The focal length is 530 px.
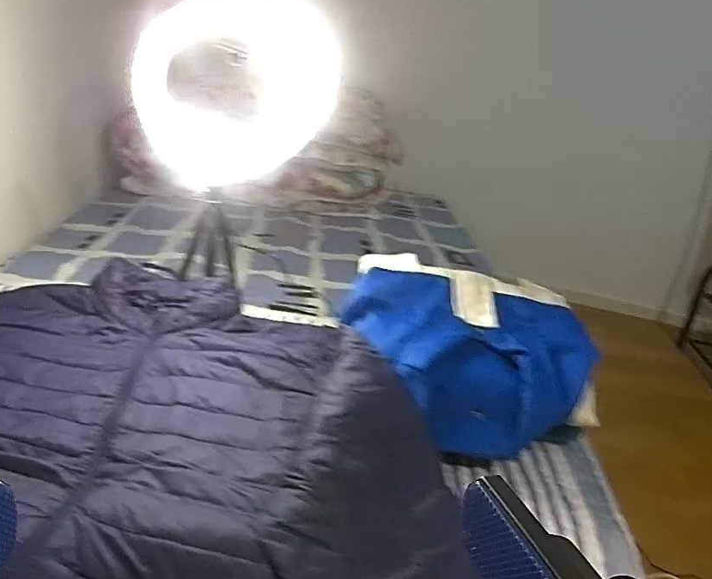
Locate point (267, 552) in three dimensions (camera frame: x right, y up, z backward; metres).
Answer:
(-0.060, -0.198, -0.360)

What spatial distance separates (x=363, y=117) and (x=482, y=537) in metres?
1.222

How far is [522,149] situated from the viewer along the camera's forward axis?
1.735 metres

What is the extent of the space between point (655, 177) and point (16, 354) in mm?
2059

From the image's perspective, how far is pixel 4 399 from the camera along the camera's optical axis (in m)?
0.456

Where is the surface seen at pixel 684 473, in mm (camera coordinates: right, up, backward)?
(875, -435, -1112)

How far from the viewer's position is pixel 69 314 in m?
0.636

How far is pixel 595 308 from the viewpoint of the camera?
198.1 cm

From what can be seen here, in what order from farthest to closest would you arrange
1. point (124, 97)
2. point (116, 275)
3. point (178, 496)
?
point (124, 97), point (116, 275), point (178, 496)

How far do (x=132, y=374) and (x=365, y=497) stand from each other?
305mm

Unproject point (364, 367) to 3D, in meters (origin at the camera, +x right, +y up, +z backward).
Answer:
(0.010, -0.079, -0.539)

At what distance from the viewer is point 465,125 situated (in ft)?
5.561

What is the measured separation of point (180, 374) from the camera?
0.576 m

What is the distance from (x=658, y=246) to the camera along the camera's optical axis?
6.159 feet

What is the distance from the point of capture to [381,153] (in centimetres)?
129.0

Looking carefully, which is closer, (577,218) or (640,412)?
(640,412)

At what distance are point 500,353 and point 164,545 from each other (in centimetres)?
40.3

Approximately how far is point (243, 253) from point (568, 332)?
630mm

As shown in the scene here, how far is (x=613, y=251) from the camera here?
1894 millimetres

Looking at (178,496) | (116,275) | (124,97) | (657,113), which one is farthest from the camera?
(657,113)

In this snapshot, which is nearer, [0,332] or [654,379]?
[0,332]

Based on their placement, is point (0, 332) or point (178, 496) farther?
point (0, 332)

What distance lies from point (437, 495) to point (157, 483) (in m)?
0.251
